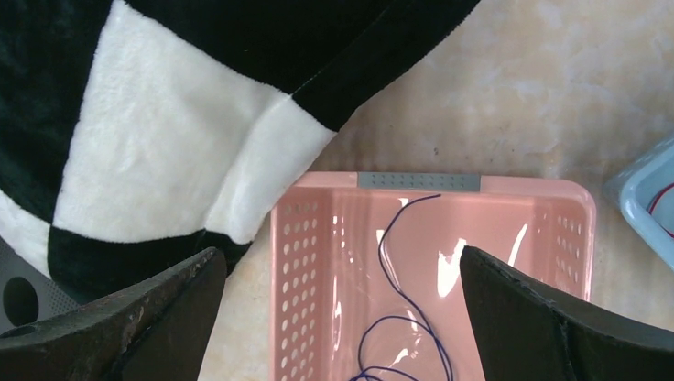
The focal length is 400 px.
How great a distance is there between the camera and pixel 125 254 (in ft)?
0.941

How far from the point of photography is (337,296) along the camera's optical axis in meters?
0.362

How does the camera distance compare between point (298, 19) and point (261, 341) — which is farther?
point (261, 341)

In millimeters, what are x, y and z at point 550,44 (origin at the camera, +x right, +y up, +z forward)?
(166, 113, 300)

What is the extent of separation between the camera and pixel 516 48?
1.015ft

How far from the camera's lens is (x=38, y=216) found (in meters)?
0.266

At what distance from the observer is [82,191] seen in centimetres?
25.1

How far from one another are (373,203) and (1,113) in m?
0.260

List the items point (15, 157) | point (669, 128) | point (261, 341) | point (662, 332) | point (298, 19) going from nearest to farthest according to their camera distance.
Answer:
point (662, 332), point (298, 19), point (15, 157), point (669, 128), point (261, 341)

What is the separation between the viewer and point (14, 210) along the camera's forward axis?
0.889 ft

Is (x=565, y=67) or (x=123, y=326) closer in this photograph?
(x=123, y=326)

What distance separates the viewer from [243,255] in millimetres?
367

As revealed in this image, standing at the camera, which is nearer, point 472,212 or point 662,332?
point 662,332

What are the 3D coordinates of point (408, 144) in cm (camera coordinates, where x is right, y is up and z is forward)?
(6.2, 4.0, 34.0)

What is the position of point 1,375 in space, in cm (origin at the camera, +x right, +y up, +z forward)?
(-4.5, -2.5, 5.4)

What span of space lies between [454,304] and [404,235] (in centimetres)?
7.1

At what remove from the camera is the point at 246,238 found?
33.1 cm

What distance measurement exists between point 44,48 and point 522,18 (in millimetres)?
324

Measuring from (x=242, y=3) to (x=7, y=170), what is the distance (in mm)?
183

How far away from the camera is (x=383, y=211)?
0.344 m

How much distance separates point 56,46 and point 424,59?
256mm

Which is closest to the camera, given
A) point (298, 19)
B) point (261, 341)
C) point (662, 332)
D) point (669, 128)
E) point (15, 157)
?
point (662, 332)

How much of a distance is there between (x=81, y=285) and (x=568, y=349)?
13.17 inches
